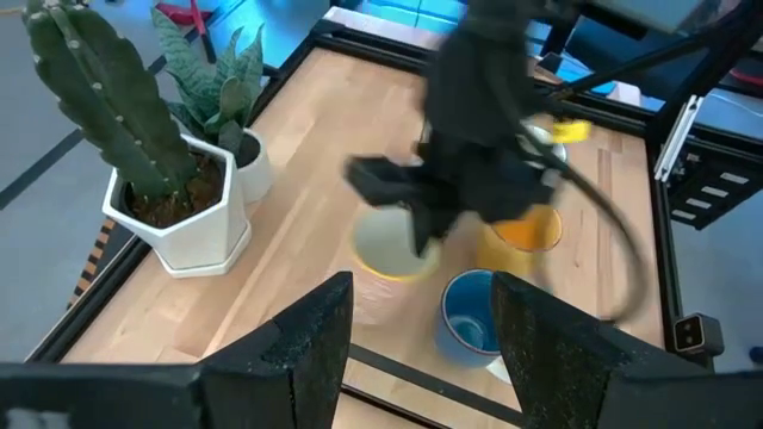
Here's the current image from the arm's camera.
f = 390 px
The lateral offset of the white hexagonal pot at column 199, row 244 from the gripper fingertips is twenty-three centimetres to the left.
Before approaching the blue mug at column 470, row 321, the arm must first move nine centimetres to the right and twenty-two centimetres down.
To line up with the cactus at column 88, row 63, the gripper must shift left.
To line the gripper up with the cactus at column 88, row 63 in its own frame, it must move seven centimetres up.
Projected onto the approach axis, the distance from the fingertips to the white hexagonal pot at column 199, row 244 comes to thirty-two centimetres.
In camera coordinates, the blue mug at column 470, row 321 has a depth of forty-seven centimetres.
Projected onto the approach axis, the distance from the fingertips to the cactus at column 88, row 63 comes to nineteen centimetres.
